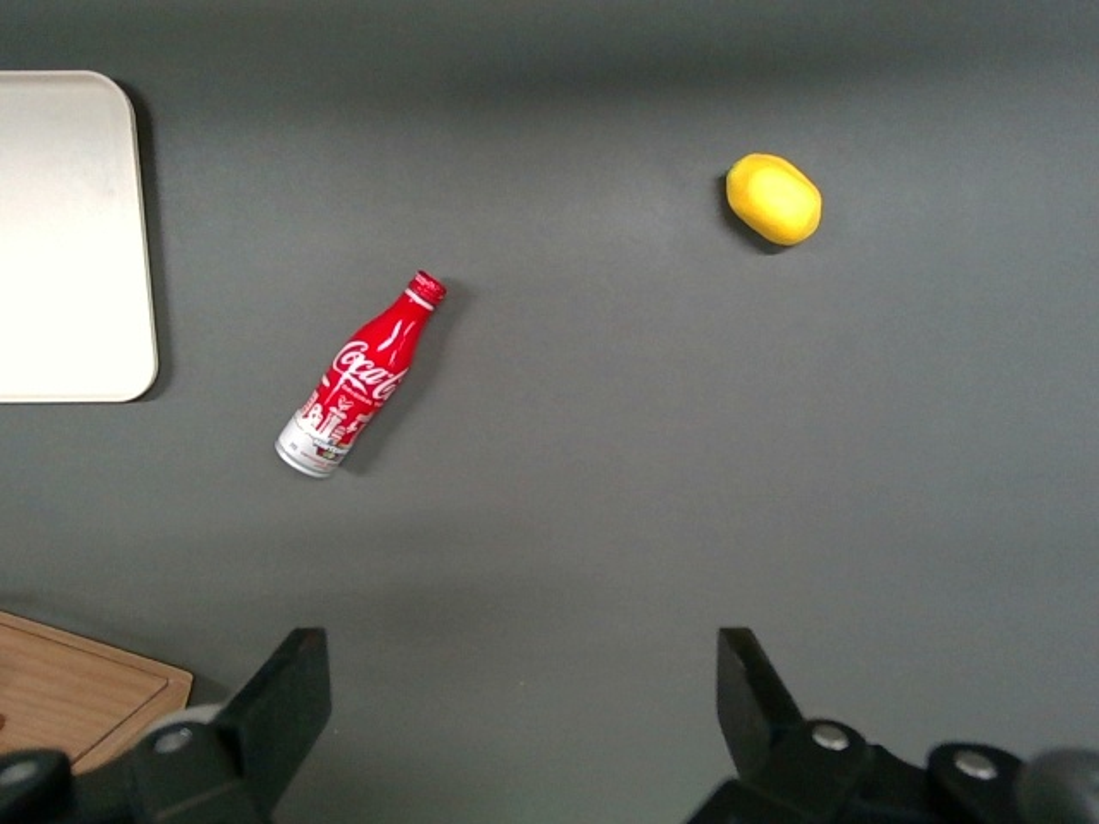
Question: What would a ruler say the red cola bottle @ (359, 373) is, lengthwise? Use centimetres. Return JSON.
Answer: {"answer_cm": 20.2}

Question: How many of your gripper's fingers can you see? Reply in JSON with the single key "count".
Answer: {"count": 2}

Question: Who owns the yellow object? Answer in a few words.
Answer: Can't tell from the photo.

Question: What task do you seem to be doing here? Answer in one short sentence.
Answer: I seem to be getting ready to pick something up from the grey surface, as my gripper is open and empty.

